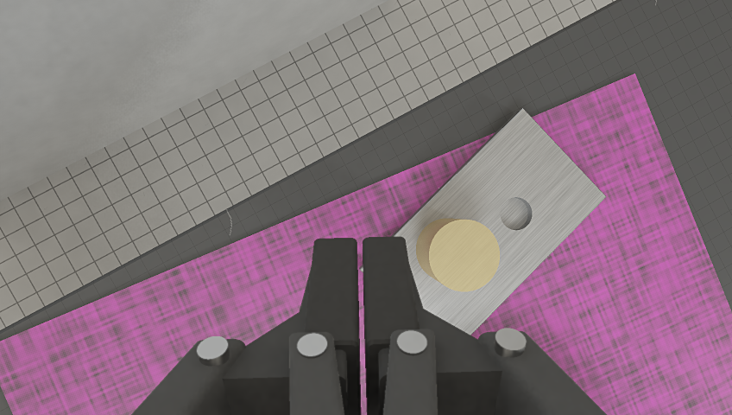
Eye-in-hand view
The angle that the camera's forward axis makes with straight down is 4 degrees.
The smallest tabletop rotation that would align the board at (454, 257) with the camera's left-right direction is 44 degrees.
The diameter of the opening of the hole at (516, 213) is 1.8 cm.
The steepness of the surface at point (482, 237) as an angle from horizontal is 0 degrees.
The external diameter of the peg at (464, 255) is 3.4 cm.
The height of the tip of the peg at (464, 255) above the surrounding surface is 3.6 cm.
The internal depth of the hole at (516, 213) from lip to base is 0.6 cm.
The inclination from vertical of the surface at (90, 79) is 0 degrees.
